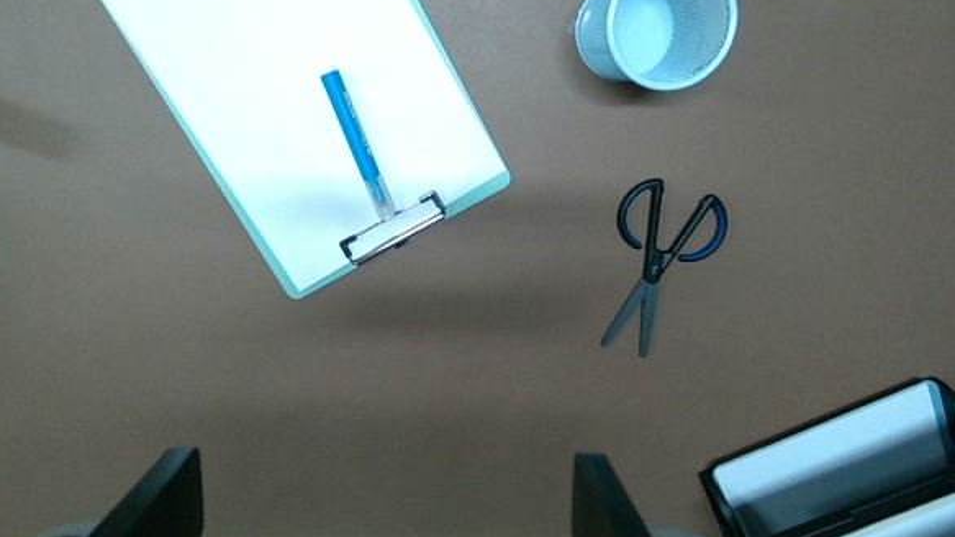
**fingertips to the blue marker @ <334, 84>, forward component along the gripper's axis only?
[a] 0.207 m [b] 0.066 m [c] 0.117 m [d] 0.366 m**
[d] 0.366 m

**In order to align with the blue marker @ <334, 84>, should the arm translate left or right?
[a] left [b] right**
[a] left

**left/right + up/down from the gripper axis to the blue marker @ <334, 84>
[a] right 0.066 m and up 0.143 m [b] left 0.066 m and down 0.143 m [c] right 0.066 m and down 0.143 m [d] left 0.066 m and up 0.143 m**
[d] left 0.066 m and up 0.143 m

